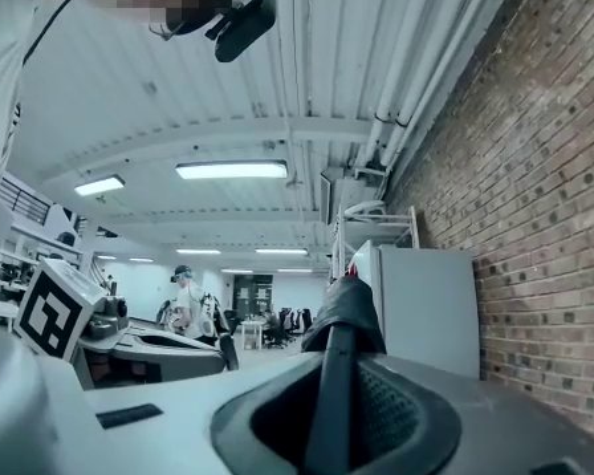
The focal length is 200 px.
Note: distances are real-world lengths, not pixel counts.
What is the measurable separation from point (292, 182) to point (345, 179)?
572 millimetres

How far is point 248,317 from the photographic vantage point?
13.252ft

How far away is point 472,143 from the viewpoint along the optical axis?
76.8cm

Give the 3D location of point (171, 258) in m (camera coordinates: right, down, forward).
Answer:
(-3.068, 0.456, 4.680)

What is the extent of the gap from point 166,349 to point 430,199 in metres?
1.593

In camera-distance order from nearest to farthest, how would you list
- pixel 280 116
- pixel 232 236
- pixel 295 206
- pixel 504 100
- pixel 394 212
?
1. pixel 504 100
2. pixel 280 116
3. pixel 394 212
4. pixel 295 206
5. pixel 232 236

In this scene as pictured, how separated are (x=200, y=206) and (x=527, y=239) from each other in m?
4.124

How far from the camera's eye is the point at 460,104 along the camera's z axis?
2.710 feet

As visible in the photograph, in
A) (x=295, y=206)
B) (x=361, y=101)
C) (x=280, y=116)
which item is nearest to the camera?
(x=361, y=101)

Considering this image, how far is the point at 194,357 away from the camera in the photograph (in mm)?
158

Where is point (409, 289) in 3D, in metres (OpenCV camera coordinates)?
(0.454, 0.216, 0.714)

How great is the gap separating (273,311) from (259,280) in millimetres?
713

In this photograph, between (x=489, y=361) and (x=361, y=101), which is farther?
(x=361, y=101)

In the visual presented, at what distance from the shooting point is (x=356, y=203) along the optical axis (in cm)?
252.5

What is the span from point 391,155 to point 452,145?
1.945 feet

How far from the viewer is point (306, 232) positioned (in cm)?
385.9

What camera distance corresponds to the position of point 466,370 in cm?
56.2

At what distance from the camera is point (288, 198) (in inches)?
125.74

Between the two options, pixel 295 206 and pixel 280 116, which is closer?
pixel 280 116

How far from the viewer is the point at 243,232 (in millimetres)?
4046

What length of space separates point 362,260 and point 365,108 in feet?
4.938

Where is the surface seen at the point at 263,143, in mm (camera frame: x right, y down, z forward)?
(-395, -1022, 2149)

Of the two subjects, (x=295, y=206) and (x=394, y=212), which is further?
(x=295, y=206)
